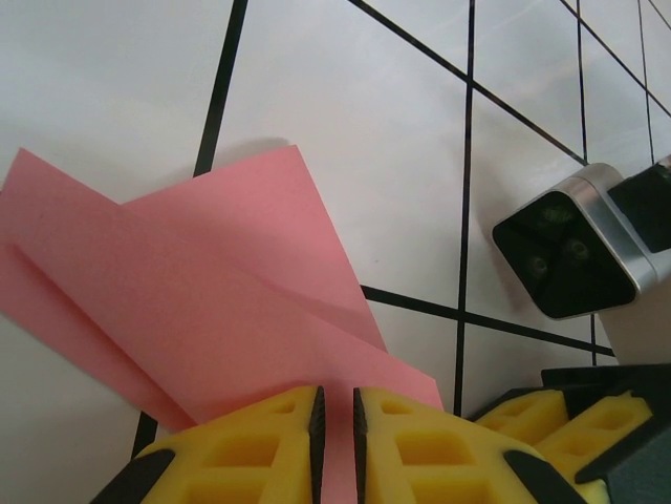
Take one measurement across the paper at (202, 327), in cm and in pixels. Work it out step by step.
True size ≈ 2.9 cm
Endpoints: (166, 390), (236, 269)
Apparent size = √((236 - 166)² + (390 - 269)²) = 140 px
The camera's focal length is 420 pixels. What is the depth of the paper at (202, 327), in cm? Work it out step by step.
Distance from the camera = focal length × true size / apparent size = 420 × 2.9 / 140 = 8.7 cm
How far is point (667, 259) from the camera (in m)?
0.117
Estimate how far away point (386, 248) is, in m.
0.134
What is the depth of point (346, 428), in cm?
10.5
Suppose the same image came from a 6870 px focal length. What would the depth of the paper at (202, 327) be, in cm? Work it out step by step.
Distance from the camera = focal length × true size / apparent size = 6870 × 2.9 / 140 = 142.3 cm
